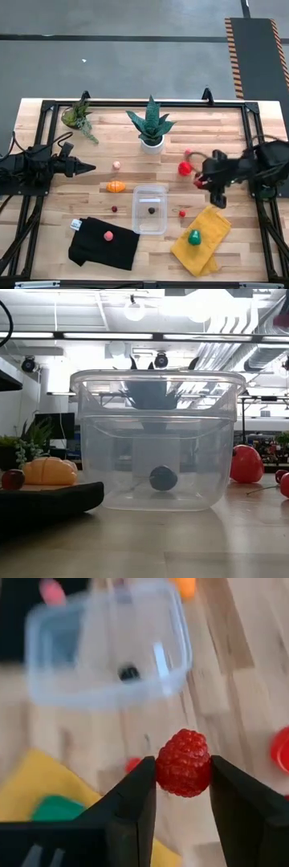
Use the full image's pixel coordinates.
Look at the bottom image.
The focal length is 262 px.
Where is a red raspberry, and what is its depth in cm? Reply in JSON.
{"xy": [181, 762], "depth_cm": 10.0}
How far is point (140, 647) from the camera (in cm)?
36.7
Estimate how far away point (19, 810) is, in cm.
31.8
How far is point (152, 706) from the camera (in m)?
0.34
